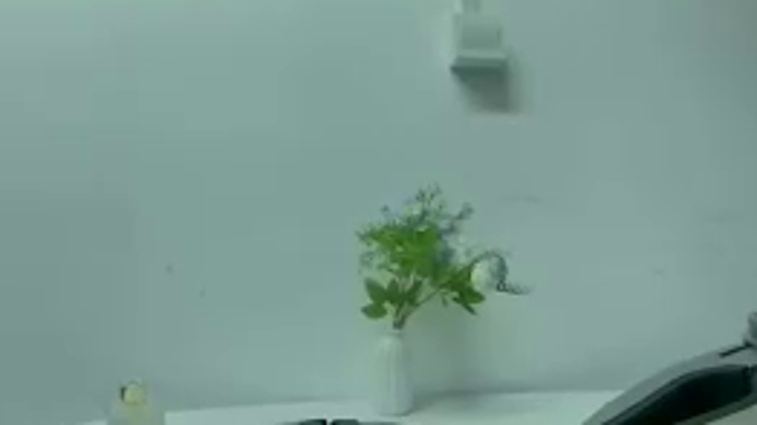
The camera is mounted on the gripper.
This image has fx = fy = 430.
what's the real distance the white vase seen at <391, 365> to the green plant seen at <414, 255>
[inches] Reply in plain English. Measured in 3D, the distance from the white vase seen at <391, 365> to the green plant seen at <414, 255> is 6.9 in.
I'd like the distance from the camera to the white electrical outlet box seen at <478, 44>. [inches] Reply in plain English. The white electrical outlet box seen at <478, 44> is at a depth of 27.4 in.
